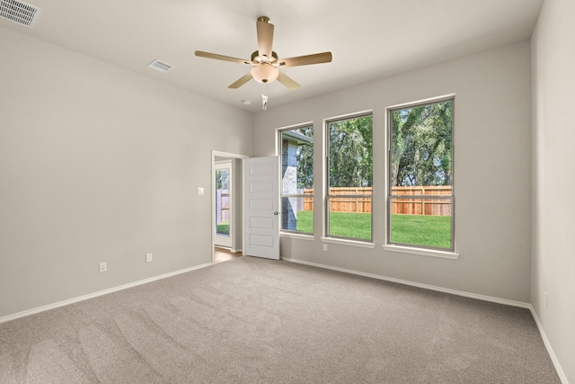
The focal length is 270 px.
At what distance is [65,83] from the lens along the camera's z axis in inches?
122

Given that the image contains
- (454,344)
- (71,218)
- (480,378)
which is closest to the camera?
(480,378)

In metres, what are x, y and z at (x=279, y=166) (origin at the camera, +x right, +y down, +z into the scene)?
(-0.15, -0.49, 5.27)

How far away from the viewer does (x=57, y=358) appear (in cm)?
206

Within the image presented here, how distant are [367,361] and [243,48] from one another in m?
3.33

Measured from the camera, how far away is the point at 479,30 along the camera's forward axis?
2.75 metres

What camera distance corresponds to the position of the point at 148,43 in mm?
3033

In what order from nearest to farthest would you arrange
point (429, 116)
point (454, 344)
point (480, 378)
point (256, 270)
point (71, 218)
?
point (480, 378) < point (454, 344) < point (71, 218) < point (429, 116) < point (256, 270)

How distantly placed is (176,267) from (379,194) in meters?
3.35

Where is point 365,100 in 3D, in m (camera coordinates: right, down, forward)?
(1.19, -1.41, 4.12)

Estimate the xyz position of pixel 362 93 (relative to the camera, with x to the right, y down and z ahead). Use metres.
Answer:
(1.16, -1.53, 4.15)

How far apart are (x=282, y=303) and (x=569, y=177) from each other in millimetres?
2704

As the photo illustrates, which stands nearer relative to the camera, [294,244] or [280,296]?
[280,296]

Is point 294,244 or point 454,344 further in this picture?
point 294,244

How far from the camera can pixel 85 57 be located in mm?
3270

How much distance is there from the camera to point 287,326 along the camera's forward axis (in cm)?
256

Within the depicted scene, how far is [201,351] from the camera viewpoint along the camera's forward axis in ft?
7.09

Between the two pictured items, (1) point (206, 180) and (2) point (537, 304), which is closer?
(2) point (537, 304)

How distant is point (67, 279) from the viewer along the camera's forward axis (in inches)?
123

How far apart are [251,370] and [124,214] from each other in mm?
2764

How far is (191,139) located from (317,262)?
2.98 metres

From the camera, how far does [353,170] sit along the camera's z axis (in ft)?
14.4

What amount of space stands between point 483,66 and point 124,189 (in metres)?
4.76
